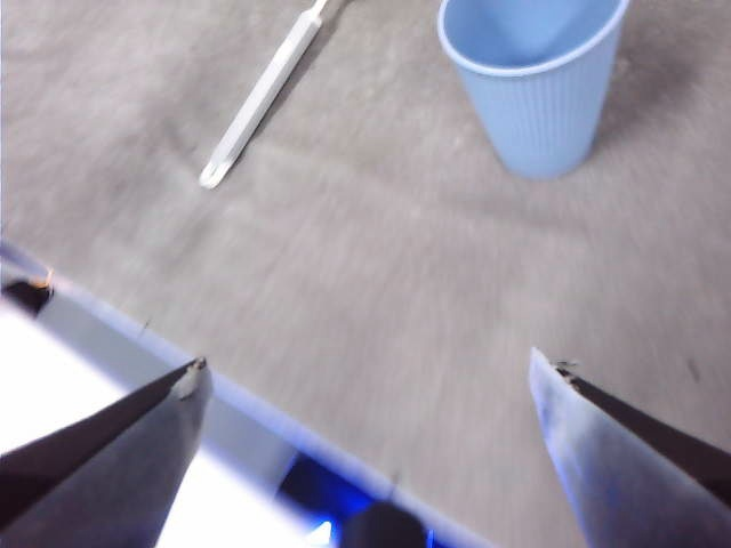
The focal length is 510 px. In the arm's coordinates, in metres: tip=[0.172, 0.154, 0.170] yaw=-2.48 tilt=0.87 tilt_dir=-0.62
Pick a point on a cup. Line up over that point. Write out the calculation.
Cup: at (535, 85)
Going straight down, the gripper lands at: (468, 449)
Offset right in the picture: about 0.054 m
Offset up in the picture: about 0.133 m
Picture right, in the arm's axes = (cos(yaw), sin(yaw)) = (cos(-2.48), sin(-2.48)) = (-0.789, -0.614)
Picture up, in the arm's axes = (-sin(yaw), cos(yaw)) = (0.614, -0.789)
Move = offset right * picture right + offset up * picture up = 0.054 * (-0.789, -0.614) + 0.133 * (0.614, -0.789) = (0.039, -0.138) m
Goal = tip + move = (0.172, 0.154) + (0.039, -0.138) = (0.211, 0.016) m
Length of the move = sqrt(0.039^2 + (-0.138)^2) = 0.143 m
Lined up before moving (within 0.02 m)? 0.143 >= 0.02, so no
